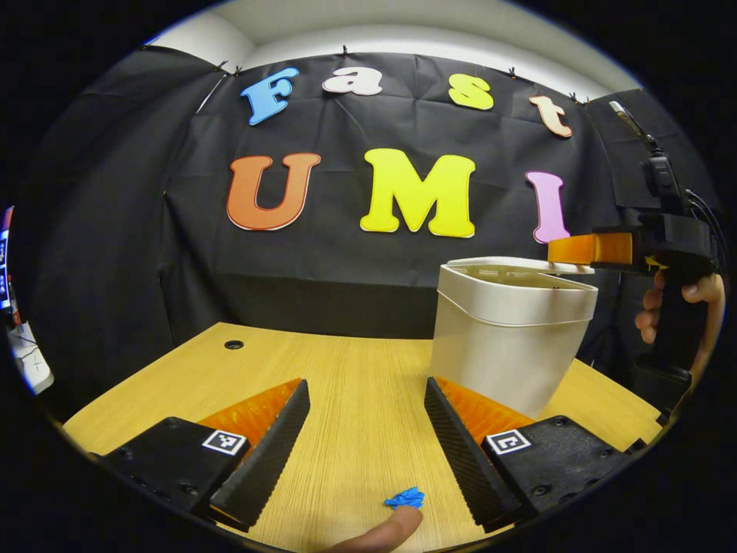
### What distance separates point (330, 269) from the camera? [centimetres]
69.0 centimetres

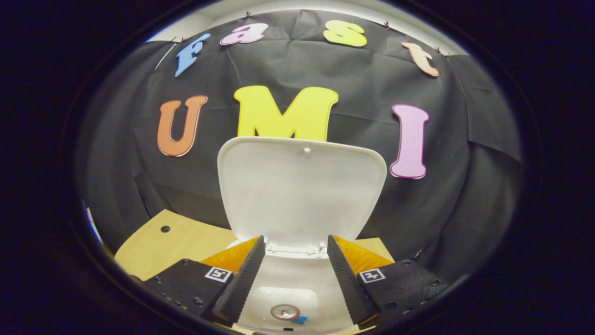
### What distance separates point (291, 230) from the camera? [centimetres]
19.3 centimetres

